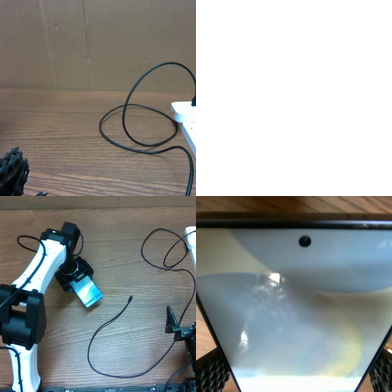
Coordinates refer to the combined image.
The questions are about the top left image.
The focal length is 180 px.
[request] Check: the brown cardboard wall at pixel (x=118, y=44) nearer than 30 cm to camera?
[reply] No
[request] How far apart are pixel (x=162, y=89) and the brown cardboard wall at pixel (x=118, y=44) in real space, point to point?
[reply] Close to 21.7 cm.
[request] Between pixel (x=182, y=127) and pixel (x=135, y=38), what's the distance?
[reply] Best guess: 30.9 cm.
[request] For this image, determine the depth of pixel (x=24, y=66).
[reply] The camera is 67.7 cm from pixel (x=24, y=66).
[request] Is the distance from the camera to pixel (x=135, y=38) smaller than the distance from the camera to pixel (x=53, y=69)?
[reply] Yes
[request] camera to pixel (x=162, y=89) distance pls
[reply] Maybe 59.8 cm.
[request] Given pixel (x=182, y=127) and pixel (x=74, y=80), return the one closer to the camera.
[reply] Pixel (x=182, y=127) is nearer the lens.
